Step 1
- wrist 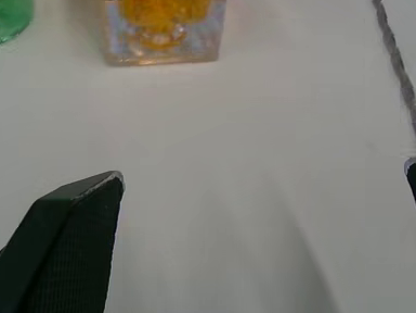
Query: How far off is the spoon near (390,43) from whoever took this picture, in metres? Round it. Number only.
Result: 0.23
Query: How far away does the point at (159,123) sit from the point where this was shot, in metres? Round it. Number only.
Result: 0.18
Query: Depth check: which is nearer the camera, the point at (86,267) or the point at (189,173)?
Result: point at (86,267)
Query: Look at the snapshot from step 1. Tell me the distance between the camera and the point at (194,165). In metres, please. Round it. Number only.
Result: 0.17
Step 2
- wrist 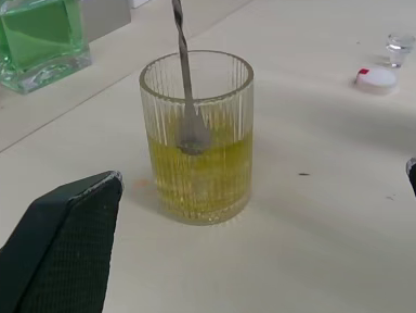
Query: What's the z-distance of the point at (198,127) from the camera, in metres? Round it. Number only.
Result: 0.24
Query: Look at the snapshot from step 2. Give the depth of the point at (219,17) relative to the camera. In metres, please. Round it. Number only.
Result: 0.58
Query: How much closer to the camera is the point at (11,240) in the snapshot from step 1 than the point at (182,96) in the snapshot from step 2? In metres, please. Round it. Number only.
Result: 0.21
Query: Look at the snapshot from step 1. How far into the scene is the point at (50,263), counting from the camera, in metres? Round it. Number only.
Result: 0.07
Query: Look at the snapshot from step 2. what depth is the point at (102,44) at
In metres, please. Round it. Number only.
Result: 0.53
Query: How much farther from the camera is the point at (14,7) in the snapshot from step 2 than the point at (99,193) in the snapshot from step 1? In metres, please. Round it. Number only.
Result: 0.32
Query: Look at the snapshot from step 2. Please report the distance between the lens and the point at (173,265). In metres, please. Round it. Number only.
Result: 0.26
